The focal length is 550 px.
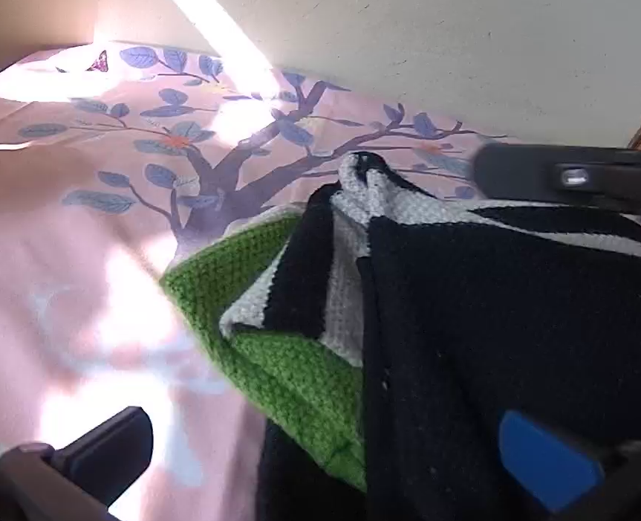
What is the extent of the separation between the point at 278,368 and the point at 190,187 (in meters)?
0.191

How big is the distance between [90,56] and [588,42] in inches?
20.53

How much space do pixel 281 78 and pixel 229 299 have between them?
1.286ft

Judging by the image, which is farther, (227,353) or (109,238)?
(109,238)

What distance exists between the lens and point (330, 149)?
42.9 cm

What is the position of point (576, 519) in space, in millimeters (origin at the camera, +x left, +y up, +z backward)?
(-37, -37, -67)

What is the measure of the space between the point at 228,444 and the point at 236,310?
0.165 ft

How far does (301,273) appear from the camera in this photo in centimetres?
19.4

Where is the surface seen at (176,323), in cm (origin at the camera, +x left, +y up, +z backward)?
(6.3, -2.7, -23.4)

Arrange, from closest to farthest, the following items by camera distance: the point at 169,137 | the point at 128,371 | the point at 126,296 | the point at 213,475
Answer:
the point at 213,475 < the point at 128,371 < the point at 126,296 < the point at 169,137

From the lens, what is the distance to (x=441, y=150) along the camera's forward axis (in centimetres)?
48.4

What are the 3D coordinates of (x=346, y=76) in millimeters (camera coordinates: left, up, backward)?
(-26, 188, -547)

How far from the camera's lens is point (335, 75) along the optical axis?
547 mm

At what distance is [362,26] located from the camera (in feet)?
1.694

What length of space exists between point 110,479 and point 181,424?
85 millimetres

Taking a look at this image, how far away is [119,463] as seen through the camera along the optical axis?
113mm

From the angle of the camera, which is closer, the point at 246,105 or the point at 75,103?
the point at 75,103

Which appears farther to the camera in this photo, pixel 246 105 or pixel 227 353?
pixel 246 105

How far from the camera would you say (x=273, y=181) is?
360mm

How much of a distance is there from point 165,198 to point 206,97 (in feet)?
0.683

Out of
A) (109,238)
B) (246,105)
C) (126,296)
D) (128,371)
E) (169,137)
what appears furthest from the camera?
(246,105)

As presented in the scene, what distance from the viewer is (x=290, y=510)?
6.51 inches

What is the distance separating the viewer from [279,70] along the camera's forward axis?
0.543m
